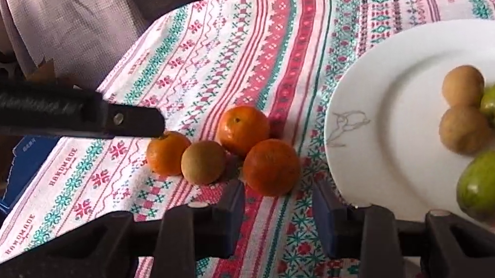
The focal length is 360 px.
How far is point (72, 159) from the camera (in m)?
0.270
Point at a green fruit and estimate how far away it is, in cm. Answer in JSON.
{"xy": [488, 184], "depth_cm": 13.4}
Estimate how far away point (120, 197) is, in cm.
22.5
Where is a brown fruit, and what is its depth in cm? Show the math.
Position in the image: (203, 164)
Edge pixels: (181, 163), (225, 163)
Apparent size = 225 - 181 = 44 px
Physical size ~ 2.7 cm
Distance = focal length * physical size / apparent size = 360 * 2.7 / 44 = 22.1 cm
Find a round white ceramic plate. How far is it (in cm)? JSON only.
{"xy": [386, 155], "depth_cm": 19.0}
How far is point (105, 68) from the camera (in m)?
0.564
